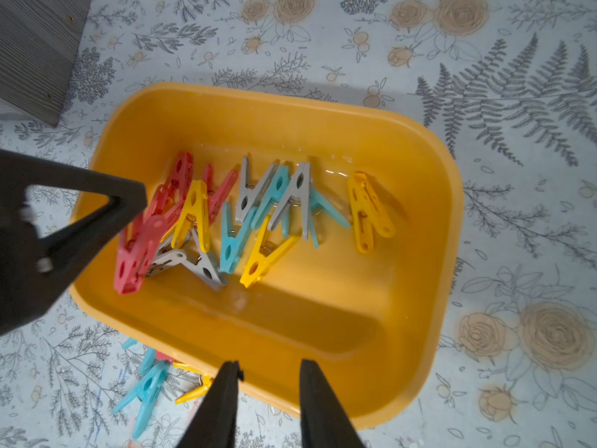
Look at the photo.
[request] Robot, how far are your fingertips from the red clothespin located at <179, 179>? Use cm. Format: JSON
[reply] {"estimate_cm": 18.9}
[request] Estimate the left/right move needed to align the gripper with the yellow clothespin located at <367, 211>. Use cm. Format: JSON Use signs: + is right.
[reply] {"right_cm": 7.2}
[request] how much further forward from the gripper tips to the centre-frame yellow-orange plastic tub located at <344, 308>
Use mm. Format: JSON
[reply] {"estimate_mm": 88}
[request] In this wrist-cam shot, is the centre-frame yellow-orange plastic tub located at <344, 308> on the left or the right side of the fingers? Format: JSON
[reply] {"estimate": "right"}
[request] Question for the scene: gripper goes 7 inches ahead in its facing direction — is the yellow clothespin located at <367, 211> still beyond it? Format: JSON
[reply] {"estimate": false}
